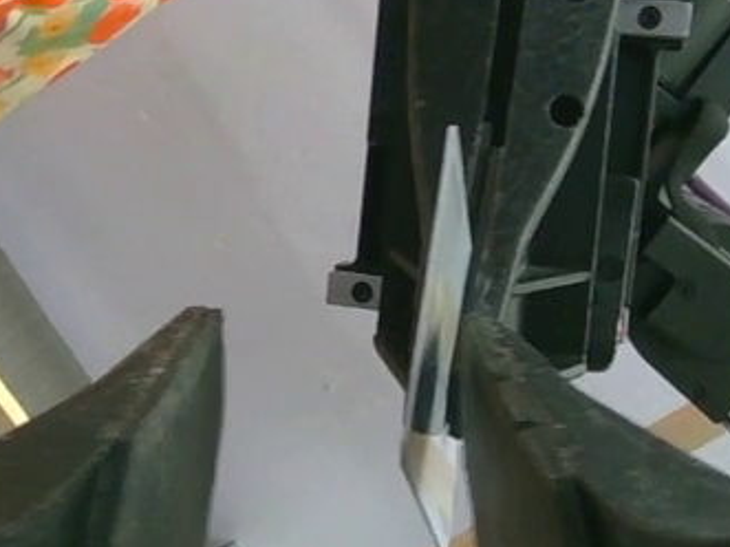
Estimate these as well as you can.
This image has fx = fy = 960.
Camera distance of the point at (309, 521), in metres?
About 0.740 m from the camera.
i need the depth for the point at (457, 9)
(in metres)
Close to 0.223 m.
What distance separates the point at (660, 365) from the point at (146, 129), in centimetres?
44.5 cm or so.
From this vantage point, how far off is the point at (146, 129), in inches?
It's 26.3 in away.
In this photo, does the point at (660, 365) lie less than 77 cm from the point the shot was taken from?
yes
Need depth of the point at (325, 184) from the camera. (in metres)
It's 0.674 m away.
